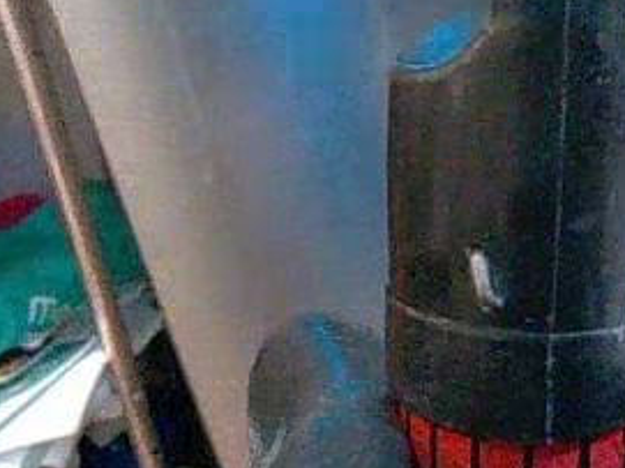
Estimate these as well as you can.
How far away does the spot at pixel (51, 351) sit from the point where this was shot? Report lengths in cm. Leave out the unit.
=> 86.6
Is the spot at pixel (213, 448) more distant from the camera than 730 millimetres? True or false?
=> False.
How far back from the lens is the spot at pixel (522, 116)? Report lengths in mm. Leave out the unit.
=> 65
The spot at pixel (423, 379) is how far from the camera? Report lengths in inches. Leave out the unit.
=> 2.9
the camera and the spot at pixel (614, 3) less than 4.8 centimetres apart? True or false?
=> False.
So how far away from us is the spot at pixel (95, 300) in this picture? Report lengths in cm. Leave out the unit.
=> 80.6
